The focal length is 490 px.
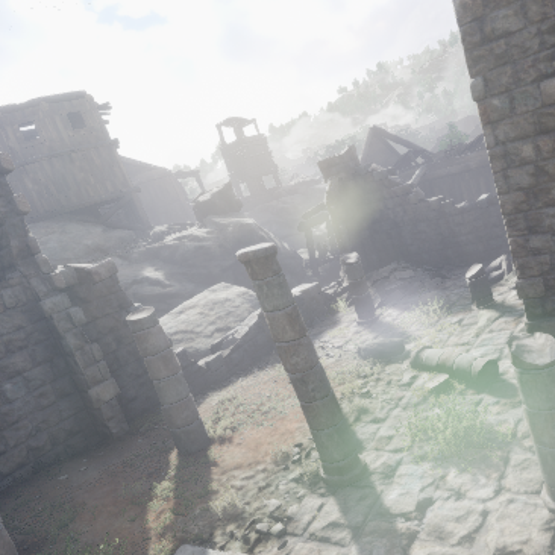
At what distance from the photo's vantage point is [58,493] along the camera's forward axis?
31.9ft

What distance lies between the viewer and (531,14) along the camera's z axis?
593cm

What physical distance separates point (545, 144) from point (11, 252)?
1028cm

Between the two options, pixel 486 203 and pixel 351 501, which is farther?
pixel 486 203

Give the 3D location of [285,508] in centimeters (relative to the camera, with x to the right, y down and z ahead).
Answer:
(19, 355, 764)

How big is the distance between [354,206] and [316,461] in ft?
43.3

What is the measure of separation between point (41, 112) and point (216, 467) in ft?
82.5

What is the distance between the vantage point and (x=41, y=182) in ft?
92.0

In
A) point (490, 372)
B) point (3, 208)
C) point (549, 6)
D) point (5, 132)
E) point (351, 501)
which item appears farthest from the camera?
point (5, 132)

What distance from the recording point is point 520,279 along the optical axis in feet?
24.2

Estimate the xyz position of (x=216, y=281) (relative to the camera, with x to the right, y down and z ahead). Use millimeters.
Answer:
(-2716, 152, 23981)

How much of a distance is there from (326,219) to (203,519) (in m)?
22.3

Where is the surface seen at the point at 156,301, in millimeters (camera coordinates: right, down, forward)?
(-4909, 970, 21857)

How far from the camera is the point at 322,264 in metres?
26.5

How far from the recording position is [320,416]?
24.4 ft

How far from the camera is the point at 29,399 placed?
1063 centimetres

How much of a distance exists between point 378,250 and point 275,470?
43.2 ft

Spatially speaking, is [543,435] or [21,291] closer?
[543,435]

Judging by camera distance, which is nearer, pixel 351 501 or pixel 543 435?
pixel 543 435

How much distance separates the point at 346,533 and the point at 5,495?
669cm

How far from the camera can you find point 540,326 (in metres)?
7.42

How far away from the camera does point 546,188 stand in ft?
21.6

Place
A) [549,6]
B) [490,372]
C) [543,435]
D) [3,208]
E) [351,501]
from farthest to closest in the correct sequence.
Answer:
[3,208], [490,372], [351,501], [549,6], [543,435]
